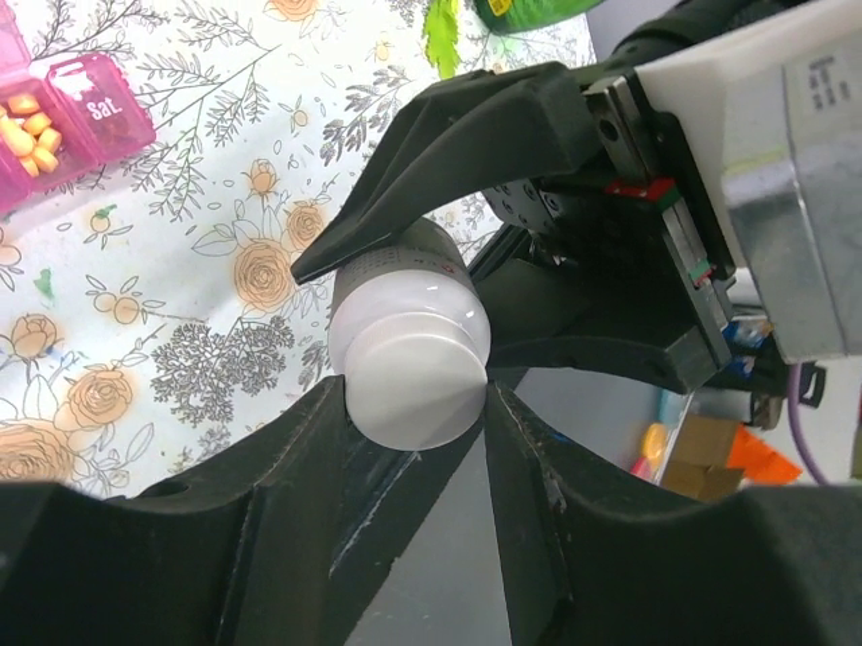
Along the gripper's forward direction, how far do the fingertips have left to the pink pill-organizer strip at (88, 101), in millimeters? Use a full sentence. The fingertips would draw level with the pink pill-organizer strip at (88, 101) after a forward move of 127 mm.
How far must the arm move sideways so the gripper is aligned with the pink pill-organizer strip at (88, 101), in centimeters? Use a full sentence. The TCP must translate sideways to align with the pink pill-organizer strip at (88, 101), by 13.6 cm to the left.
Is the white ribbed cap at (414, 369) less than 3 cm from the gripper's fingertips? Yes
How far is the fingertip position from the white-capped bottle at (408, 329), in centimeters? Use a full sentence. The gap between the jaw tips and the white-capped bottle at (408, 329) is about 2.2 cm.
